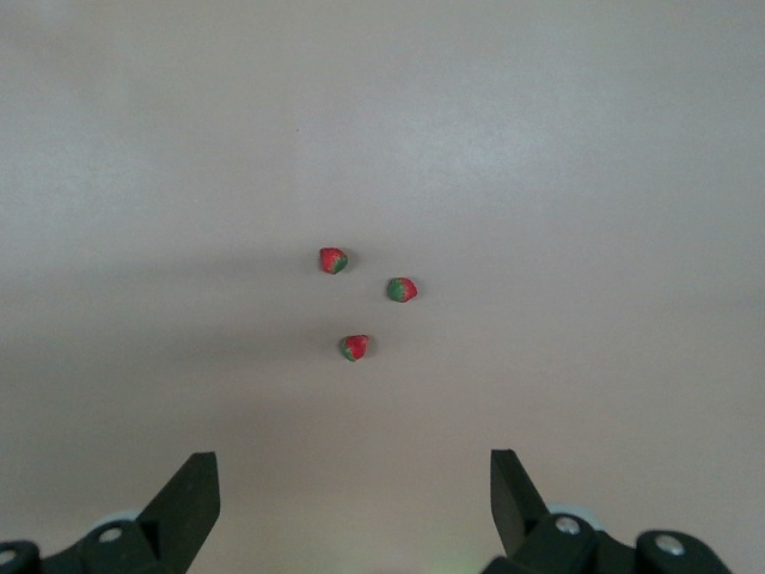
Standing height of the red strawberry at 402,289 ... 2.1 cm.
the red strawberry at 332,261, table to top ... 2.2 cm.
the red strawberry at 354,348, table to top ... 2.0 cm.
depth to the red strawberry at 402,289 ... 58.7 cm.
